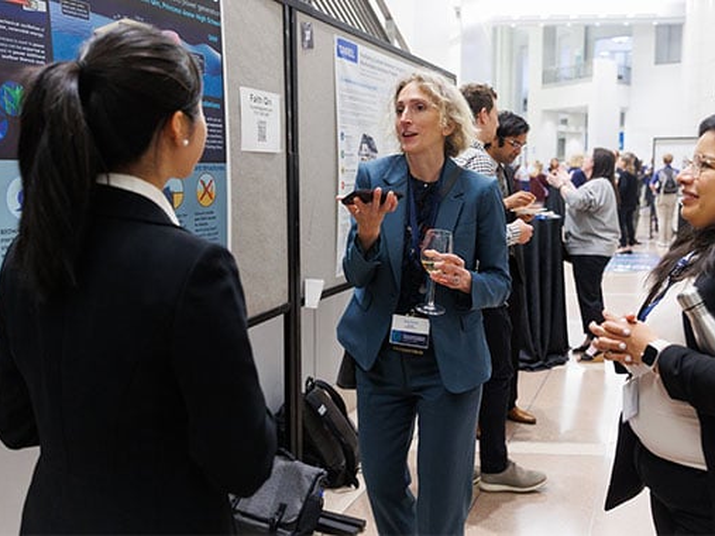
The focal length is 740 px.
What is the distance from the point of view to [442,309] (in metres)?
2.02

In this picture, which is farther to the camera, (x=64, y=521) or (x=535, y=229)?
(x=535, y=229)

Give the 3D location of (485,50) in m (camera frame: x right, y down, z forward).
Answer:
(2.64, -4.48, 15.18)

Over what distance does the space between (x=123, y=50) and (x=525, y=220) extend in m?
2.75

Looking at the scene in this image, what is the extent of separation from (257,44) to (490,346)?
145 cm

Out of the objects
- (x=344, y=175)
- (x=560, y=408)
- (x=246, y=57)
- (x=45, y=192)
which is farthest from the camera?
(x=560, y=408)

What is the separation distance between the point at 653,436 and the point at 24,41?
5.33 ft

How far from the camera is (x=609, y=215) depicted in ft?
17.8

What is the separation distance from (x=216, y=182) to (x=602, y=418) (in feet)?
9.43

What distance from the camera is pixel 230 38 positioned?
240 centimetres

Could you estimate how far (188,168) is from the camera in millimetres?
1131

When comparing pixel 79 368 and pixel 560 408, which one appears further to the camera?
pixel 560 408

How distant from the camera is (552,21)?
60.9 feet

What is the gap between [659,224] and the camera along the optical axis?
16289mm

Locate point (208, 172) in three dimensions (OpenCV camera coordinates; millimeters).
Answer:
(-464, -296, 2320)

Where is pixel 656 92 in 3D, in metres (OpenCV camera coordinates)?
(10.32, -6.06, 25.33)

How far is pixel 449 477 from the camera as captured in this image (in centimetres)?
209

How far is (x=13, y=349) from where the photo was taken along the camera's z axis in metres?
1.12

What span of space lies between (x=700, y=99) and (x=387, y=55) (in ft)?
44.1

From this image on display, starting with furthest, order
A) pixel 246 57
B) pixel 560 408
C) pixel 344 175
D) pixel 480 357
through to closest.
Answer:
pixel 560 408 > pixel 344 175 > pixel 246 57 > pixel 480 357

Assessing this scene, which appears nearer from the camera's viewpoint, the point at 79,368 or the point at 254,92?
the point at 79,368

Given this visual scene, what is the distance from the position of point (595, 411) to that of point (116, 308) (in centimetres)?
386

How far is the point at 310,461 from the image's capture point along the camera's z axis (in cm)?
323
